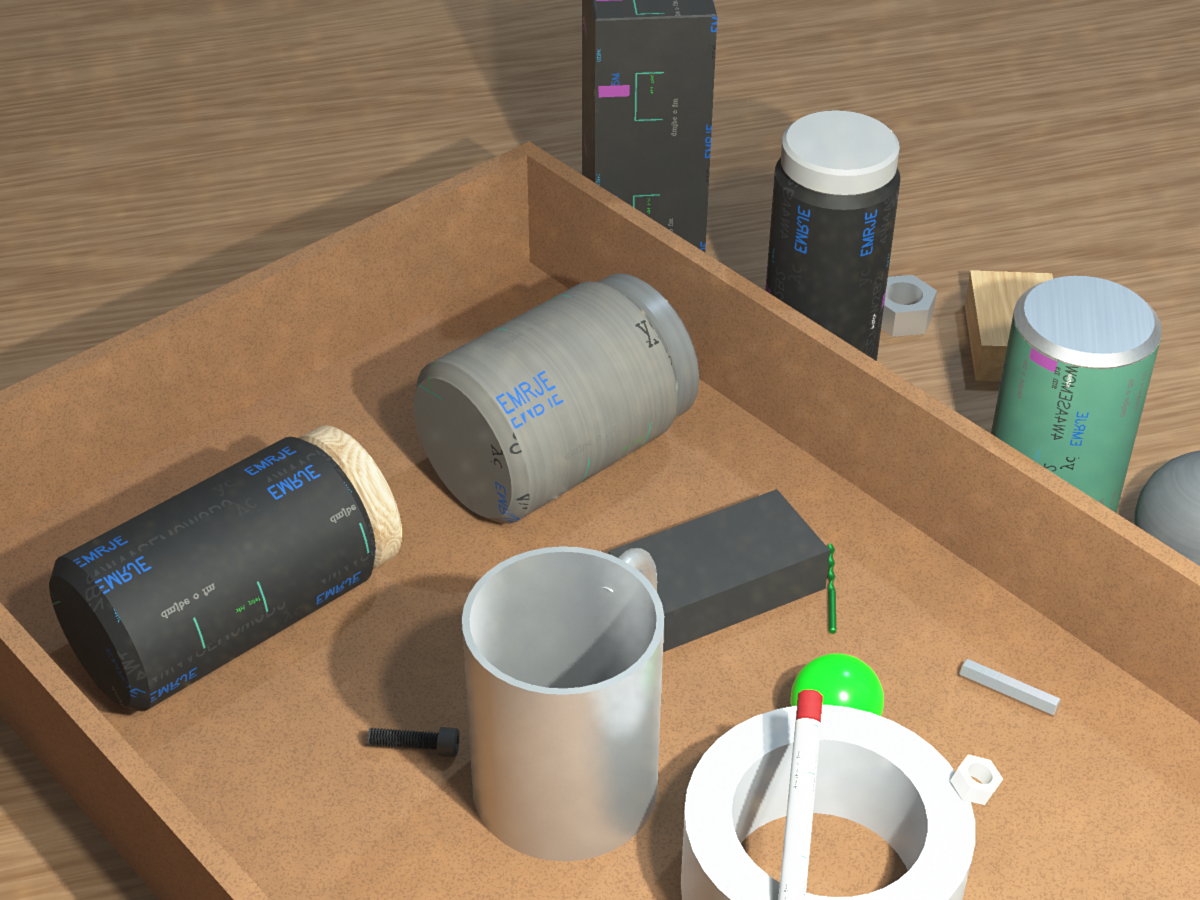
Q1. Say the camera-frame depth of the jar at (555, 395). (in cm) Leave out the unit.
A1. 88.8

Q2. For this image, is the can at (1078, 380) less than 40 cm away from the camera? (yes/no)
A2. No.

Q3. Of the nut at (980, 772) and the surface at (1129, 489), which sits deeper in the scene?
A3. surface at (1129, 489)

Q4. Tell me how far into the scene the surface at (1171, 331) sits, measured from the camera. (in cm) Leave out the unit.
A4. 105.3

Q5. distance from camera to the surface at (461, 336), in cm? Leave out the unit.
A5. 104.1

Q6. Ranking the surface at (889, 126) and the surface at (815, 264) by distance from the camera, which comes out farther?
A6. surface at (889, 126)

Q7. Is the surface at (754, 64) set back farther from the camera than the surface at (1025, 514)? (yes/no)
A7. Yes.

